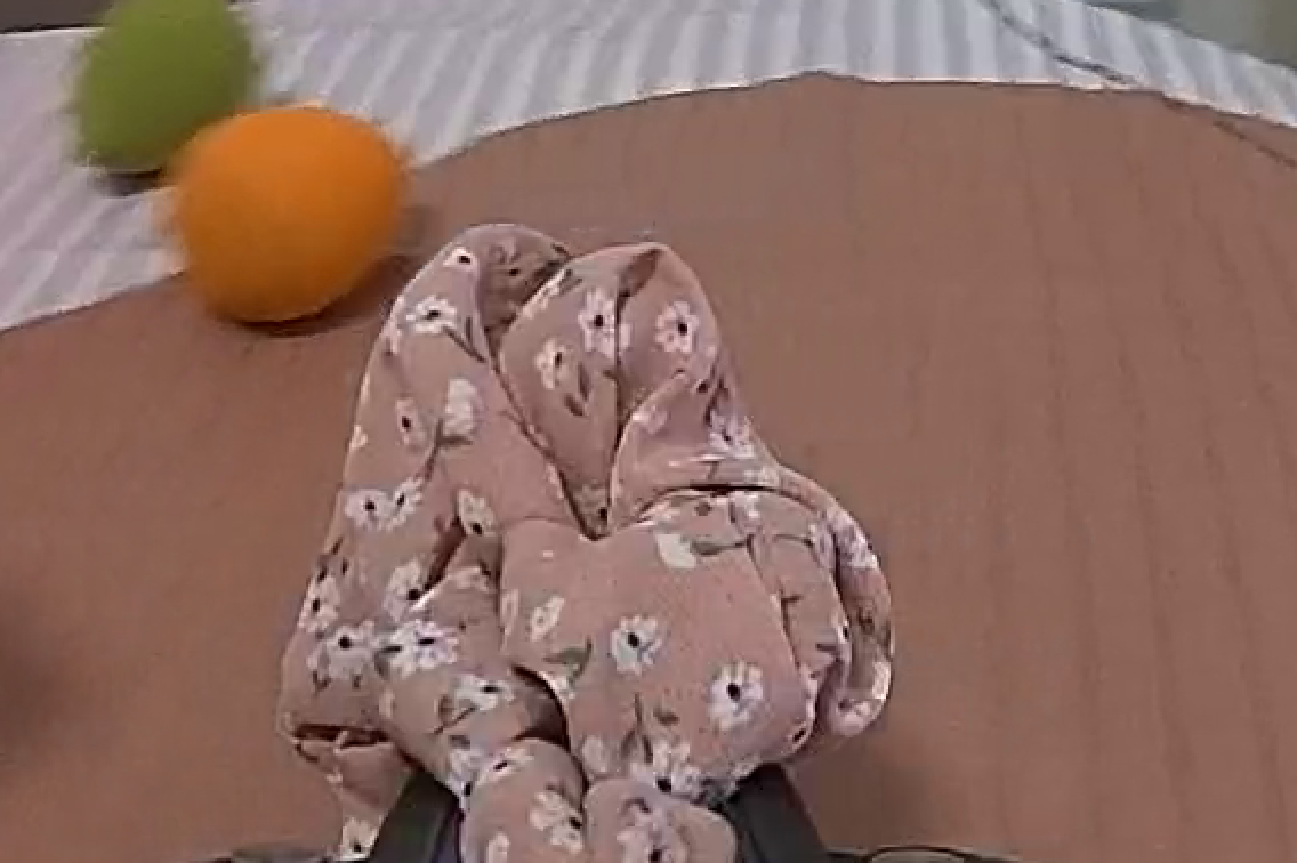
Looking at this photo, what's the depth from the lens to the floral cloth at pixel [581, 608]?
13.1 centimetres
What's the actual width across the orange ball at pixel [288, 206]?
4.3 centimetres
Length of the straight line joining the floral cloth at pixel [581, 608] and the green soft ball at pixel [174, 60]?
26.9 centimetres
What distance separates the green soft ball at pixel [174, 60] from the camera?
36.6 centimetres
